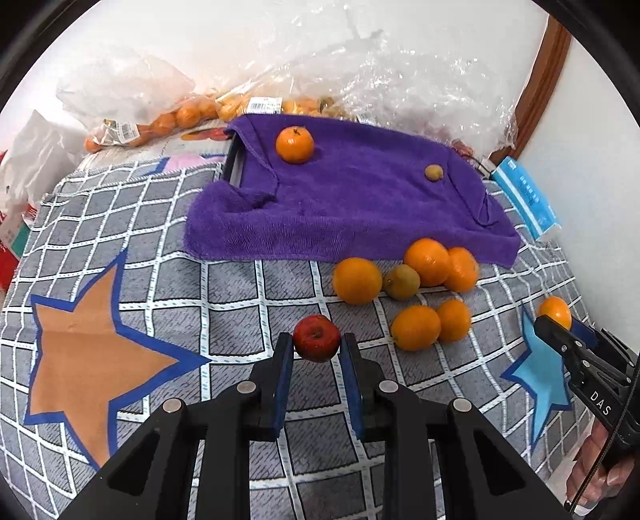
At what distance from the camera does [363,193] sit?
244 millimetres

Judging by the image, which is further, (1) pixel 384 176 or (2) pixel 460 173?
(2) pixel 460 173

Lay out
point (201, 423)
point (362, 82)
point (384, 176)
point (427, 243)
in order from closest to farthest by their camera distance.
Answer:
point (201, 423)
point (427, 243)
point (384, 176)
point (362, 82)

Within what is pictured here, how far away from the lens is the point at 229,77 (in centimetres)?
27.5

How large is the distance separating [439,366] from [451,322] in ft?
0.11

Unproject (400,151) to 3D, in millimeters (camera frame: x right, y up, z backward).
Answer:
(123, 185, -310)

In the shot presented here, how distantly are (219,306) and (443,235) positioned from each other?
7.37 inches

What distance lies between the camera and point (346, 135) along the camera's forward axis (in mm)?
292

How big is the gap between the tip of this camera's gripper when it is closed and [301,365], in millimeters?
25

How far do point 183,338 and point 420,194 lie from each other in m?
0.28

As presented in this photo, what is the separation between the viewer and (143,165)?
0.23m

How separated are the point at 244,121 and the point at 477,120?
469 mm

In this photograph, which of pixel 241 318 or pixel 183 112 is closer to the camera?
pixel 241 318

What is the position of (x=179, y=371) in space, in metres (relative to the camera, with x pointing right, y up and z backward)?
(-0.083, -0.056, -0.125)

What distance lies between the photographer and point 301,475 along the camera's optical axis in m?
0.10

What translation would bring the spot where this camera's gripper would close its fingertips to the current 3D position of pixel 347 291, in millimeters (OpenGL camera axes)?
(21, 26, -32)

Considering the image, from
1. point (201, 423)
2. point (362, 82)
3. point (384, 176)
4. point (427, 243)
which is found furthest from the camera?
point (362, 82)

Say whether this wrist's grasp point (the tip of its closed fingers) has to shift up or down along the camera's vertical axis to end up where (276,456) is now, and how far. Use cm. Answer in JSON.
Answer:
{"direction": "down", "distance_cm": 6.2}

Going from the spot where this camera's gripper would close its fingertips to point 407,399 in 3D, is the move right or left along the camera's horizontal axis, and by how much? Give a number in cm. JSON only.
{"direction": "right", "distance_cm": 2.9}

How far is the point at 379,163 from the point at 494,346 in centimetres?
25.4

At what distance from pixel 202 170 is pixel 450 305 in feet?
0.88

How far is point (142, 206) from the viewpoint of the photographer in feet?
0.63

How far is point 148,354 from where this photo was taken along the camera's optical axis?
12.6cm

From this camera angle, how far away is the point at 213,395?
0.402 ft

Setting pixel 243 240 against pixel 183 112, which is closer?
pixel 243 240

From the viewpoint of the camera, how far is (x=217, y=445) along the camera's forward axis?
0.05m

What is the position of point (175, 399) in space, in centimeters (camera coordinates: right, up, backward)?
(-4.5, -3.9, -6.3)
